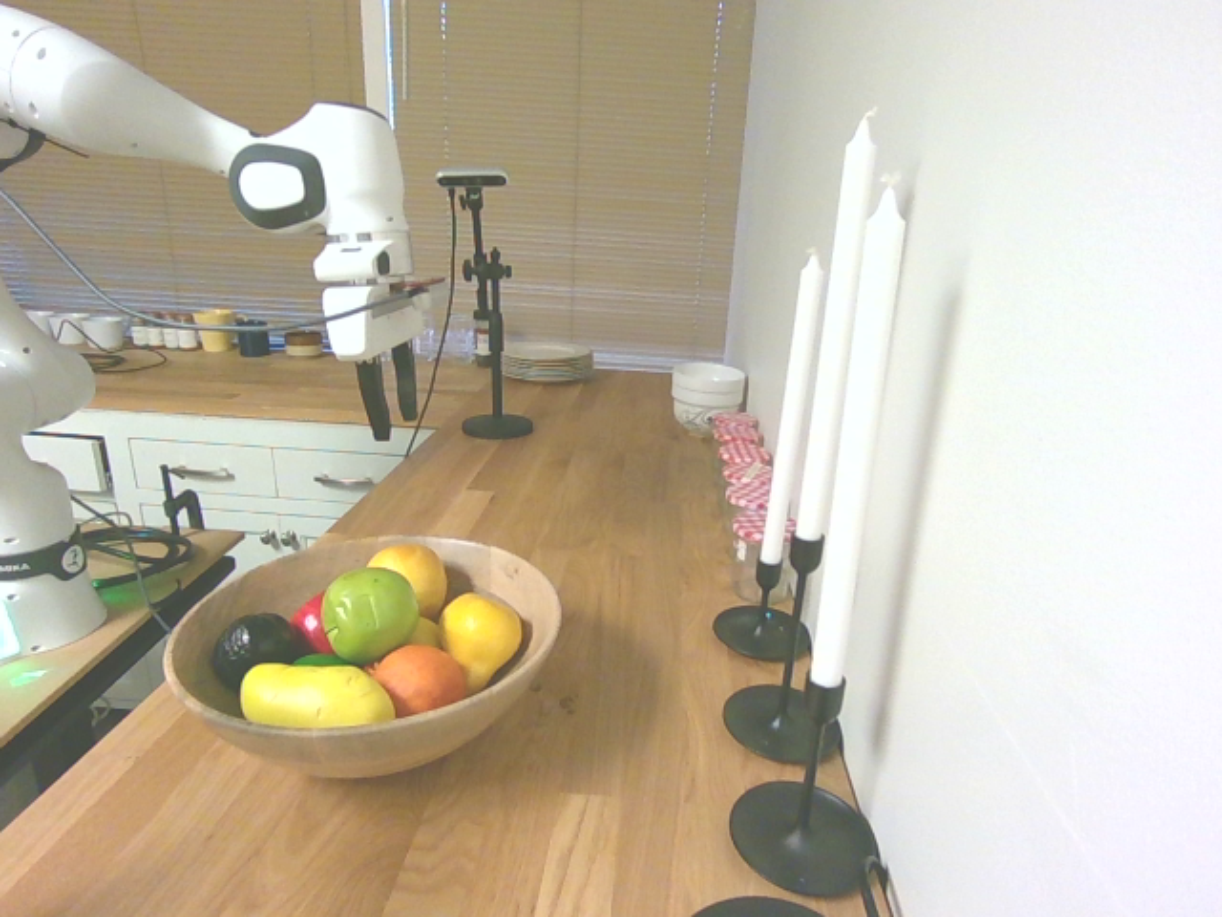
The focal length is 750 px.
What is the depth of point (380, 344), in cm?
79.6
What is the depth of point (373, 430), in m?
0.83
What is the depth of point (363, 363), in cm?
79.5
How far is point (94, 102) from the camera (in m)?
0.76
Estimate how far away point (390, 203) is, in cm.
78.7
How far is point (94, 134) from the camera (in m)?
0.78
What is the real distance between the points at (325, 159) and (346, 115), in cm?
4.8
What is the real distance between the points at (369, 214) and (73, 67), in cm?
31.8
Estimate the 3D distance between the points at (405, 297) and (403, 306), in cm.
2.0
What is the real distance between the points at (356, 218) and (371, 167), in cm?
5.4
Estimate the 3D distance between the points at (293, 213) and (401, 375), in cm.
21.7
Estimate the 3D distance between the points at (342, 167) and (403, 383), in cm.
25.3
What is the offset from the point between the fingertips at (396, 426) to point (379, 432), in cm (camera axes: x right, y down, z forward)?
-0.6, 0.8, -4.7
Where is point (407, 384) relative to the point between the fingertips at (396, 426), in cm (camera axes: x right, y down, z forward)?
0.7, -5.2, 2.6
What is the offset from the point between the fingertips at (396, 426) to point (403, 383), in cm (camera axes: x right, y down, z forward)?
0.2, -5.4, 2.5
